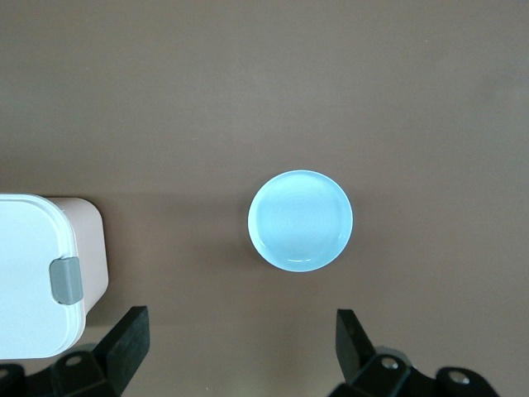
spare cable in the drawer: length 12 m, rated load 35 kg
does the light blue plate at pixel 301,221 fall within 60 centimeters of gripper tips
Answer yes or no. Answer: Yes.
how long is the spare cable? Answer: 12 m
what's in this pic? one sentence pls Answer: A round light blue dish and a white lidded container with a grey clip sit on a plain grey-brown surface, with black gripper fingers at the bottom edge.
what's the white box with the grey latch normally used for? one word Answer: Storage
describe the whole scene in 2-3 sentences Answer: The camera looks down on a plain grey-brown surface with a round light blue dish near the middle. A white lidded container with a grey latch is partly cut off at the left edge. Two black gripper fingers poke in from the bottom corners.
